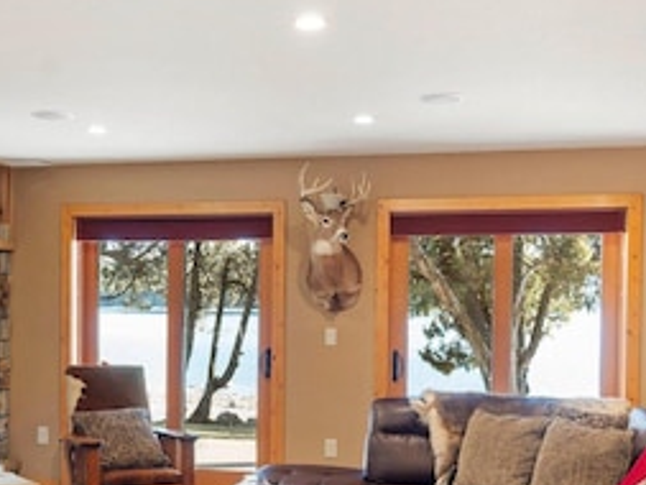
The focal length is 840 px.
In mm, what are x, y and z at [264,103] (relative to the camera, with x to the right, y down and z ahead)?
(-306, -689, 4317)

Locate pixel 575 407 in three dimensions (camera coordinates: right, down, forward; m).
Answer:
(1.34, 0.89, 4.56)

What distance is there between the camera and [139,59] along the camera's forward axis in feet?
11.6

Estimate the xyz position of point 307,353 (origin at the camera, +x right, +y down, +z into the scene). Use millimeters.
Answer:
(-113, 768, 5727)

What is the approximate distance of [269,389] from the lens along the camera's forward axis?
19.0 ft

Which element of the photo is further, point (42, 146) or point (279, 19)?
point (42, 146)

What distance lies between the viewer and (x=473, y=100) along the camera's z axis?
4.29 meters

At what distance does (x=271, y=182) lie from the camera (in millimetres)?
5831

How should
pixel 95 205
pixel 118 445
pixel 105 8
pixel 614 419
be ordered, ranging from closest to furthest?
pixel 105 8
pixel 614 419
pixel 118 445
pixel 95 205

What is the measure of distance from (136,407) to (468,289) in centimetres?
236

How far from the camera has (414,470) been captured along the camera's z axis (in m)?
4.47

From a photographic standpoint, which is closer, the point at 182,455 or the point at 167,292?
the point at 182,455

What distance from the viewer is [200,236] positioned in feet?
19.4

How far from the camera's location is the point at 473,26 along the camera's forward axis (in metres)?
3.20

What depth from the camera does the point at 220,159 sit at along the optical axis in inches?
232

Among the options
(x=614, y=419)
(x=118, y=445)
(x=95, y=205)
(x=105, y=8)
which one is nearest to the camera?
(x=105, y=8)

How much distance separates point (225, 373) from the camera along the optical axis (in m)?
6.09

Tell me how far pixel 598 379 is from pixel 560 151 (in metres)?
1.51

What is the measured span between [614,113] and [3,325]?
14.2ft

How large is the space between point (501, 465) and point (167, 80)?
2.48m

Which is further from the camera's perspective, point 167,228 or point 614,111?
point 167,228

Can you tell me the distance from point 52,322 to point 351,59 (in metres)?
3.50

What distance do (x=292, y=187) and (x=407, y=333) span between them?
4.16ft
